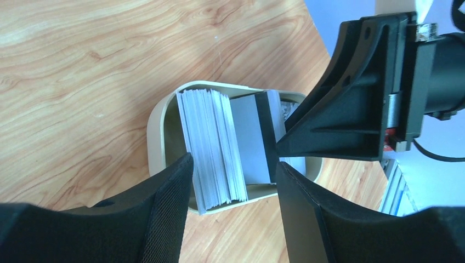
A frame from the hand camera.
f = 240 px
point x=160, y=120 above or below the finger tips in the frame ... Above.
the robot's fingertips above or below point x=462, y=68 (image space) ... Below.
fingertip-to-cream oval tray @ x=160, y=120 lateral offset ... Left 2.0 in.
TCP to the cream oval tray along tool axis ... 1.1 in.
